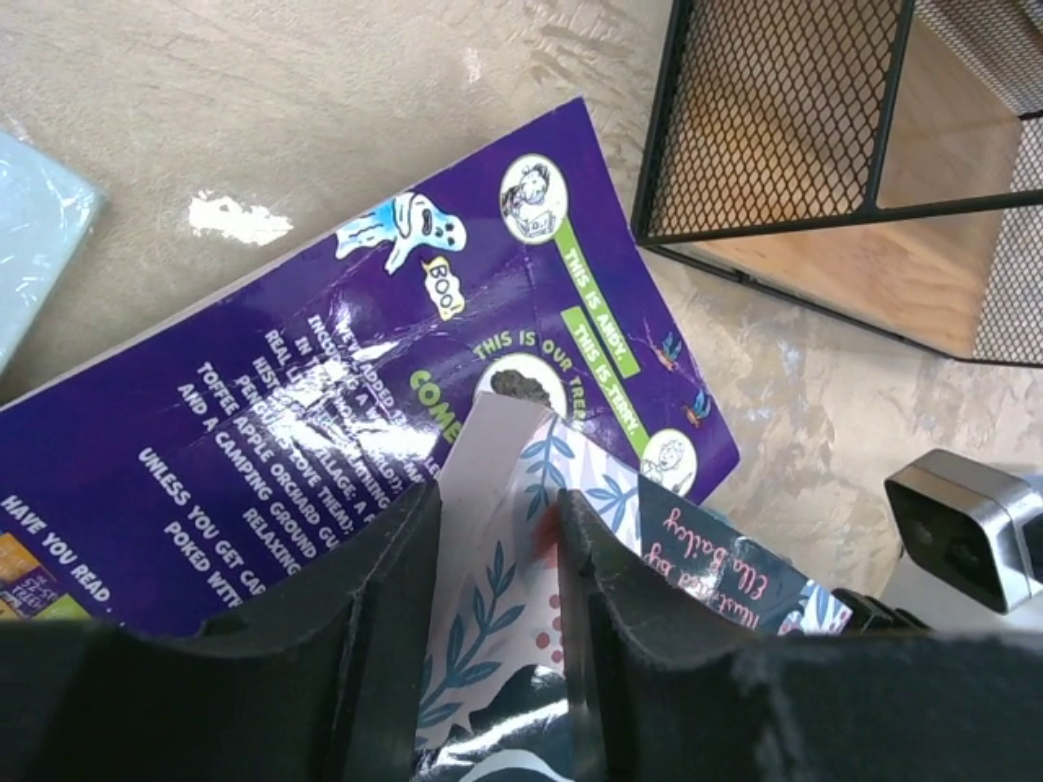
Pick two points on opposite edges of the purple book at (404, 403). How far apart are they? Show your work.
Physical size ≈ 16.8 cm
Opposite edges: (40, 566), (658, 291)
Size in the image = √((658 - 40)² + (566 - 291)²) = 676 px
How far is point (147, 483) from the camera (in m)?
0.12
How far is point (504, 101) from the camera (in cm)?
21.1
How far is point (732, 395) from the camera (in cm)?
29.8
